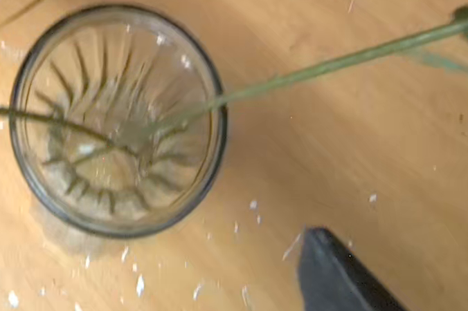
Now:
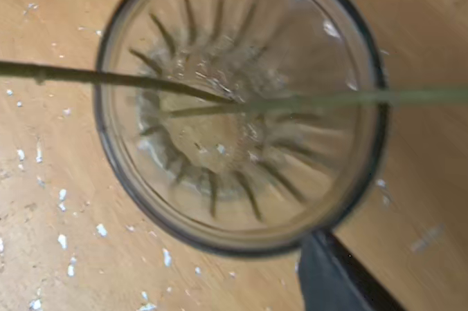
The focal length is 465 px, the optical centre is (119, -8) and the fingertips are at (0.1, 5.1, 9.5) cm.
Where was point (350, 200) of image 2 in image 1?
[207, 179]
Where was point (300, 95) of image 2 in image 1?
[170, 115]
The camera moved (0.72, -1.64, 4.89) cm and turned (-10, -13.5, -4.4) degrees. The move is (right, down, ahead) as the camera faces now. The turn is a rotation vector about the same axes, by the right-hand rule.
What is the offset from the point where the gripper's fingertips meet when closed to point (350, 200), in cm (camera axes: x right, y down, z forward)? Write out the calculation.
Same point in image 1: (207, 179)
Lens distortion: small
Without the rotation = (207, 179) rotated by (10, 13.5, 4.4) degrees = (307, 110)
Parallax in y = 110 - 200 = -90 px
Pixels from centre = 110 - (-8) = 118 px
Depth = (focal length * move down - pixels from centre * move ahead) / parallax = (465 * (-1.64) - 118 * 4.89) / (-90) = (-762.6 - 577.02) / (-90) = -1339.62 / (-90) = 14.9 cm
Right of the camera ~ 7.4 cm
Down from the camera ~ 6.2 cm
From the fingertips = (right, down, depth) - fingertips = (7.4, 6.2, 14.9) - (0.1, 5.1, 9.5) = (7.3, 1.1, 5.4) cm
Is that point where the fingertips would close? no
